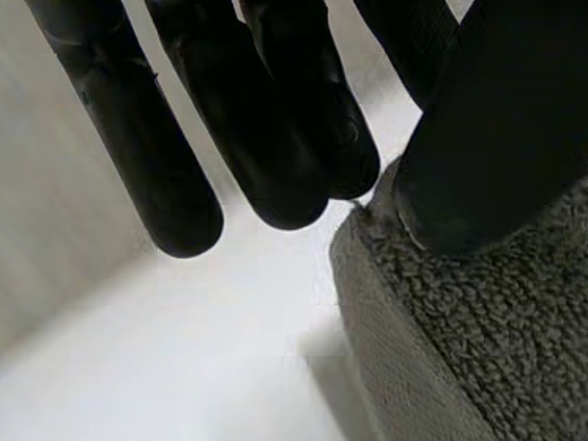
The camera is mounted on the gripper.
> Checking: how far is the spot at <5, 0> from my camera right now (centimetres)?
56.5 cm.
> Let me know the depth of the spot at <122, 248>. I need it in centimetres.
64.5 cm.
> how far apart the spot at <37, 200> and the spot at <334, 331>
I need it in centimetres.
37.2 cm.
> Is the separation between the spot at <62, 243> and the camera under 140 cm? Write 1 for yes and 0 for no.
1
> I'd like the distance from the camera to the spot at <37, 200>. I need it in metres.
0.611 m.
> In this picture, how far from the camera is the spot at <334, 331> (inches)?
14.3 in.
